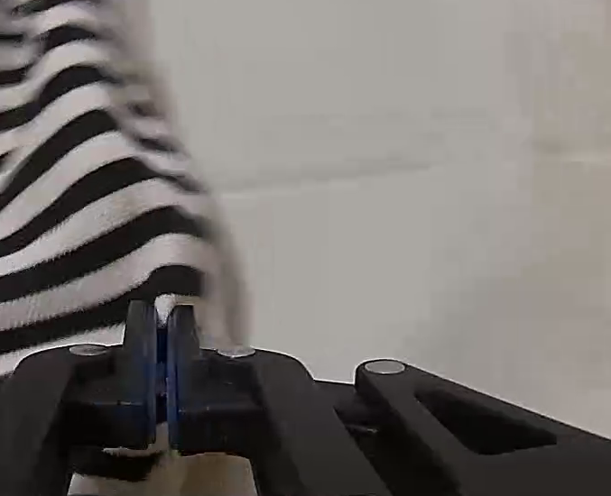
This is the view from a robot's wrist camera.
The spot at (249, 78) has a depth from the camera of 9.4 inches.
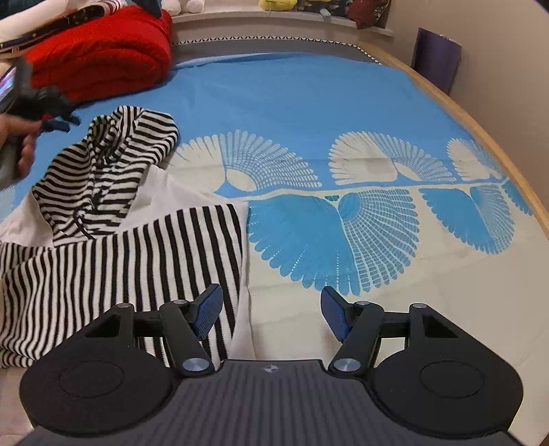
The spot at (119, 184) has a depth from the camera of 12.6 inches.
